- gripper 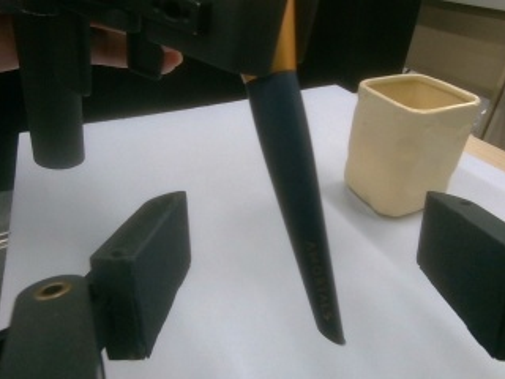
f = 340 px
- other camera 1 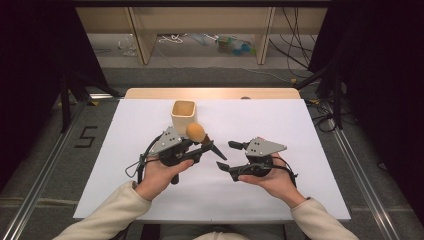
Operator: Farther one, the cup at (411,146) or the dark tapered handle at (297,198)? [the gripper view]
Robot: The cup
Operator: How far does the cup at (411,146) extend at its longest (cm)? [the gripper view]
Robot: 13.7 cm
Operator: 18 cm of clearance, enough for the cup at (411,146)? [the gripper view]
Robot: Yes
